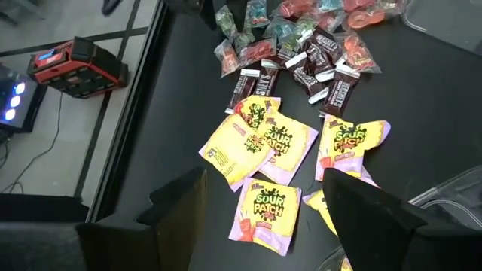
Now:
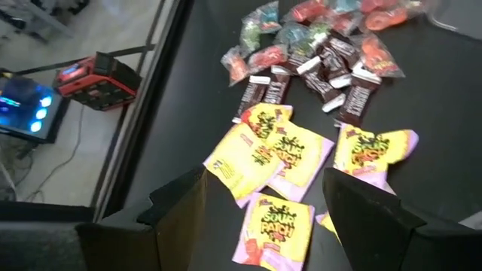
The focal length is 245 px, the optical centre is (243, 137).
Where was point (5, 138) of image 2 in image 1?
out of view
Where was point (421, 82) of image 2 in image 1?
[394, 77]
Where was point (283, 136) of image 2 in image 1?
[273, 126]
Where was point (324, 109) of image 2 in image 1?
[310, 101]
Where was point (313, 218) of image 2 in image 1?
[300, 199]
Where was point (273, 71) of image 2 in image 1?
[262, 64]
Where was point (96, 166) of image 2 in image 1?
[79, 155]
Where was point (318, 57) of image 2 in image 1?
[304, 53]
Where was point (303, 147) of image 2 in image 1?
[291, 136]
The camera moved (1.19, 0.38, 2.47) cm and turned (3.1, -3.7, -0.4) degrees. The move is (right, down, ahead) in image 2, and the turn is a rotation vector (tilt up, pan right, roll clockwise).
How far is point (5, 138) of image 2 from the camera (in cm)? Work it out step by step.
In image 1: out of view, so can't triangulate
Depth ~ 217.6 cm
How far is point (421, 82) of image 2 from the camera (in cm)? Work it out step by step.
In image 1: (394, 77)
Lens distortion: small
With the camera's turn undone = (394, 77) rotated by (-3.1, 3.7, 0.4) degrees = (415, 90)
Parallax in y = 90 - 82 = 8 px, too small to triangulate
Depth ~ 25.8 cm
